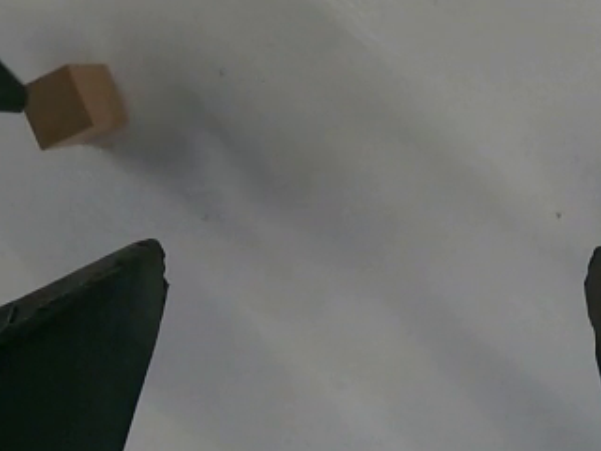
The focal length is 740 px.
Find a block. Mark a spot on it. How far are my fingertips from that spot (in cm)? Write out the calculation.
Where the fingertips would meet: pixel (373, 261), depth ~ 14.9 cm
Block: pixel (74, 102), depth ~ 31.8 cm
Forward = object depth - fingertip depth = 31.8 - 14.9 = 16.9 cm
Right of the fingertips ~ -13.6 cm
Down from the fingertips ~ -4.7 cm
Straight-line distance = sqrt(forward**2 + right**2 + down**2) = sqrt(16.9**2 + (-13.6)**2 + (-4.7)**2) = 22.2 cm
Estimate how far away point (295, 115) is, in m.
0.334
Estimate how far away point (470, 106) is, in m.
0.320
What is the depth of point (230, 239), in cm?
34.7
